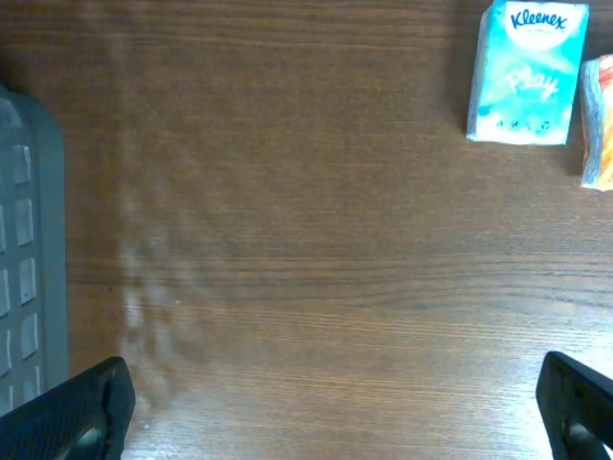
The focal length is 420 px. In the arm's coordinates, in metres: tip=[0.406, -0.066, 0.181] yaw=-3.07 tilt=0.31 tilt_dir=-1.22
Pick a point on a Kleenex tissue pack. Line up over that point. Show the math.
Kleenex tissue pack: at (531, 32)
Where the gripper would land: (361, 236)
Gap right in the image ≈ 0.091 m
Gap up in the image ≈ 0.121 m
Image right, in the arm's axes = (cos(yaw), sin(yaw)) = (cos(-3.07), sin(-3.07)) = (-0.997, -0.072)
Image up, in the arm's axes = (-sin(yaw), cos(yaw)) = (0.072, -0.997)
Move = gap right * image right + gap up * image up = 0.091 * (-0.997, -0.072) + 0.121 * (0.072, -0.997) = (-0.082, -0.127) m
New position = tip + move = (0.406, -0.066) + (-0.082, -0.127) = (0.324, -0.193) m
Length of the move = sqrt((-0.082)^2 + (-0.127)^2) = 0.151 m
Already lined up (within 0.02 m)? 0.151 >= 0.02, so no
